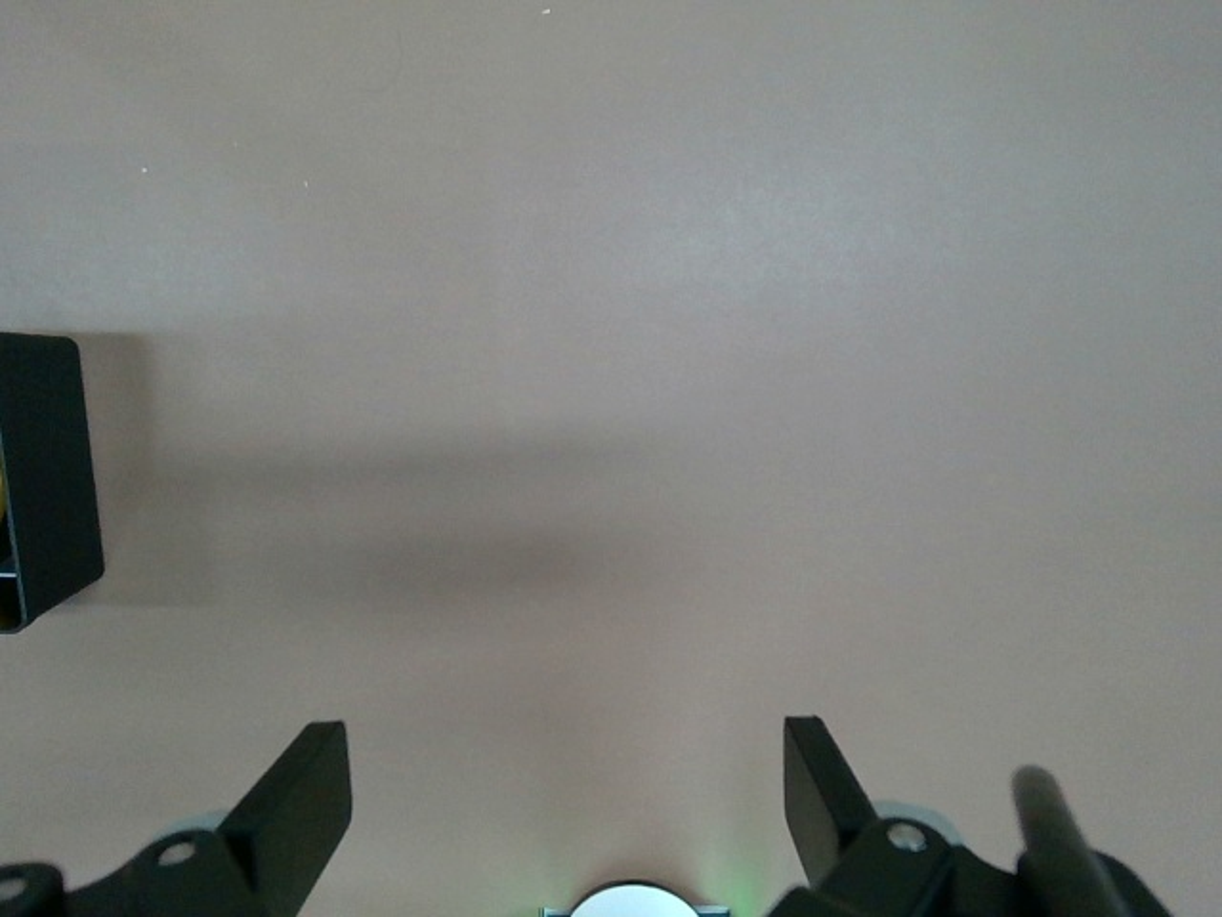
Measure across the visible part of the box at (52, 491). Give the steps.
True size: about 22.6 cm
Opposite edges: (52, 337), (52, 608)
Size in the image = 608 - 337 = 271 px
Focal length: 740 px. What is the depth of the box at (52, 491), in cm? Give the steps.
Distance = focal length * true size / size in the image = 740 * 22.6 / 271 = 61.7 cm
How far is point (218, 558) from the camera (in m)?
0.681
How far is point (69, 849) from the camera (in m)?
0.749
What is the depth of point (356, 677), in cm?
69.8
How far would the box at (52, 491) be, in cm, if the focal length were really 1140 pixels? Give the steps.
Distance = focal length * true size / size in the image = 1140 * 22.6 / 271 = 95.1 cm
